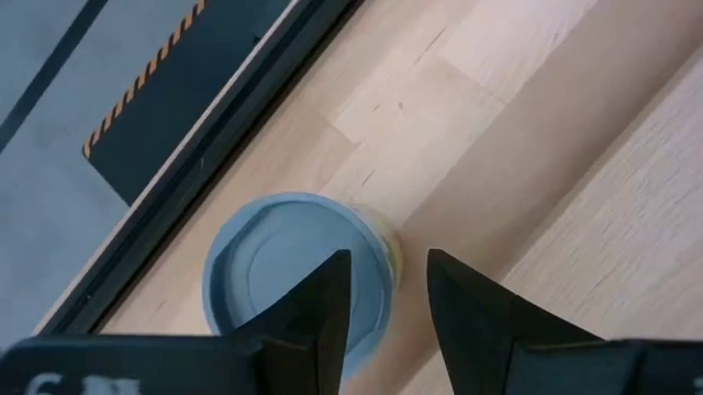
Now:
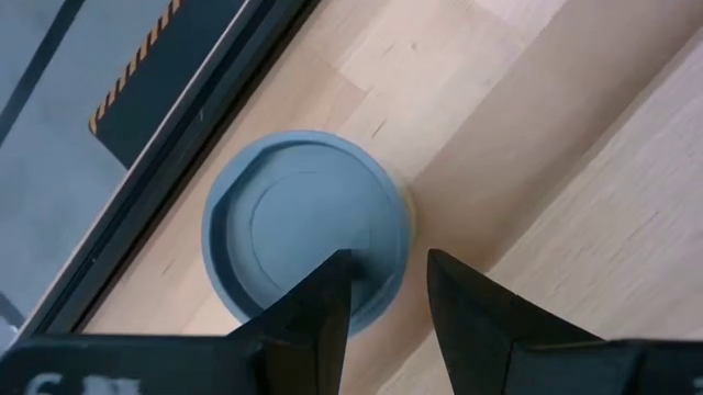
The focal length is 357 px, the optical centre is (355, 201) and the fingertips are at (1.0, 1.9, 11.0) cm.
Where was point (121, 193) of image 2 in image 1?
[121, 232]
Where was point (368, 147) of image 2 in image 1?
[358, 194]
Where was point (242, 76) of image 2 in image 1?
[243, 124]
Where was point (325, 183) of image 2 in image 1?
[318, 239]
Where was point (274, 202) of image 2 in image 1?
[270, 255]
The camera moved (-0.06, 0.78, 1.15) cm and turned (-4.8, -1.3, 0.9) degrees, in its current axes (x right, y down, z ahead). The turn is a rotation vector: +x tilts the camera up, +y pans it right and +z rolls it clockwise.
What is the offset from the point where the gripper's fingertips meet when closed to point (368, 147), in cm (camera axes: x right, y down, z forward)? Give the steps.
Match in image 1: (358, 194)
Lens distortion: small
Corrected for the turn = (358, 194) rotated by (4.8, 1.3, -0.9) degrees = (366, 164)
Disparity in y = 164 - 147 = 17 px
Pixels from centre = 164 - 201 = -37 px
Depth = (focal length * move down - pixels from centre * move ahead) / disparity = (357 * 0.78 - (-37) * 1.15) / 17 = (278.46 - (-42.55)) / 17 = 321.01 / 17 = 18.9 cm
Right of the camera = (x - centre x) * depth / focal length = (368 - 355) * 18.9 / 357 = 0.7 cm
Down from the camera = (y - centre y) * depth / focal length = (147 - 201) * 18.9 / 357 = -2.9 cm
From the fingertips = (right, down, depth) - fingertips = (0.7, -2.9, 18.9) - (1.0, 1.9, 11.0) = (-0.3, -4.8, 7.9) cm
Between the fingers? no
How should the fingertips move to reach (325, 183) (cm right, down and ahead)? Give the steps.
Match in image 1: (318, 239)
Lens distortion: small
Corrected for the turn = (318, 239) rotated by (4.8, 1.3, -0.9) degrees = (327, 209)
Disparity in y = 209 - 183 = 26 px
Pixels from centre = 209 - 201 = 8 px
Depth = (focal length * move down - pixels from centre * move ahead) / disparity = (357 * 0.78 - 8 * 1.15) / 26 = (278.46 - 9.2) / 26 = 269.26 / 26 = 10.4 cm
Right of the camera = (x - centre x) * depth / focal length = (325 - 355) * 10.4 / 357 = -0.9 cm
Down from the camera = (y - centre y) * depth / focal length = (183 - 201) * 10.4 / 357 = -0.5 cm
From the fingertips = (right, down, depth) - fingertips = (-0.9, -0.5, 10.4) - (1.0, 1.9, 11.0) = (-1.9, -2.4, -0.6) cm
Between the fingers? no
